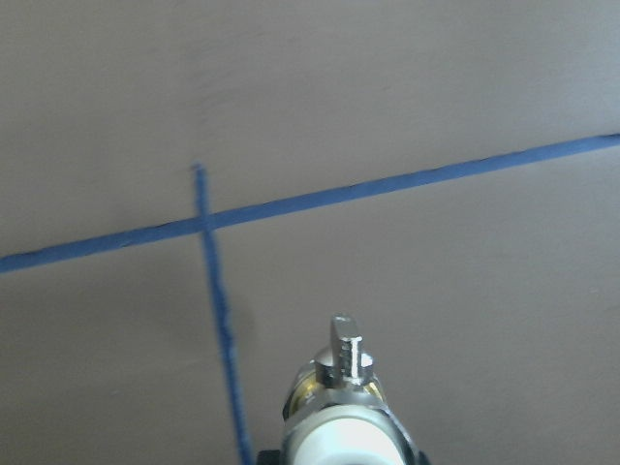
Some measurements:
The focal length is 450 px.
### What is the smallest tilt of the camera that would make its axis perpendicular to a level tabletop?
~9°

